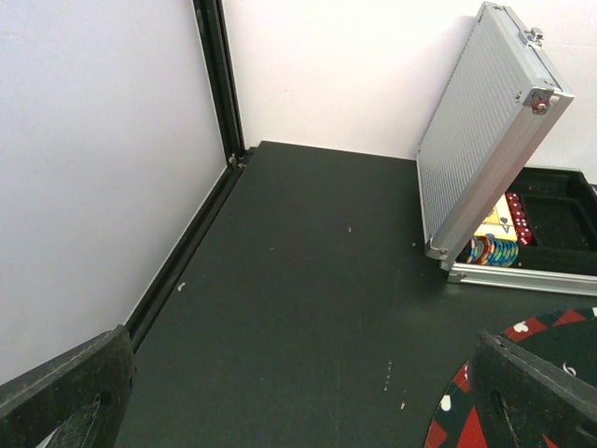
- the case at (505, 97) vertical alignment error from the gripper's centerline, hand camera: Up by 1.5 inches
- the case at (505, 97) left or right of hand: Right
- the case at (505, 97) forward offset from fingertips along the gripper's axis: 9.9 inches
